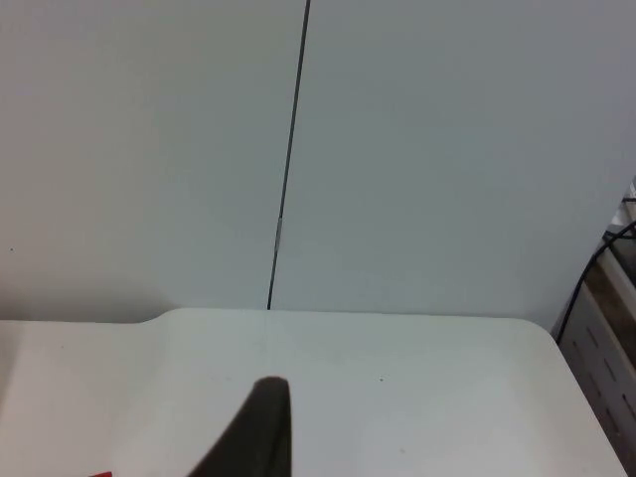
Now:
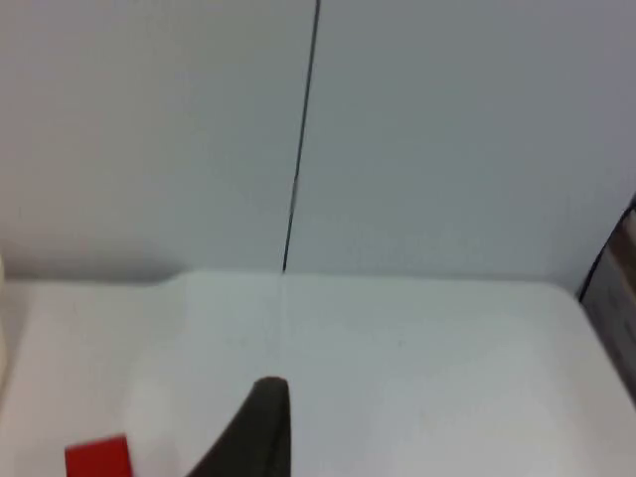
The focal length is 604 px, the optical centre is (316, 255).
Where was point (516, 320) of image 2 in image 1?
[495, 356]
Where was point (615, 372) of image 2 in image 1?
[591, 406]
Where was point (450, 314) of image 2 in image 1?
[431, 350]
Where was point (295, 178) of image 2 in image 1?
[279, 219]
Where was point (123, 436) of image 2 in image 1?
[109, 471]
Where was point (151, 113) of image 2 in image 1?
[142, 158]
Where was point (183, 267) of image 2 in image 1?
[170, 306]
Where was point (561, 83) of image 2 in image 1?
[528, 131]
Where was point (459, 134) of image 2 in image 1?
[434, 178]
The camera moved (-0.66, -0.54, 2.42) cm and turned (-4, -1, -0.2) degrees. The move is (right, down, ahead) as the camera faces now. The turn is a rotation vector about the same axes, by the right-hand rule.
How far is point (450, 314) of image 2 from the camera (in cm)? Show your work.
Match in image 1: (431, 350)
Lens distortion: small
With the camera's turn undone = (431, 350) rotated by (4, 1, 0.2) degrees = (441, 308)
Parallax in x = 441 - 450 = -9 px, too small to triangulate
Depth ~ 73.0 cm
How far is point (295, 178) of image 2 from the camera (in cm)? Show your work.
Match in image 1: (279, 219)
Lens distortion: small
With the camera's turn undone = (279, 219) rotated by (4, 1, 0.2) degrees = (290, 176)
Parallax in x = 290 - 295 = -5 px, too small to triangulate
Depth ~ 64.0 cm
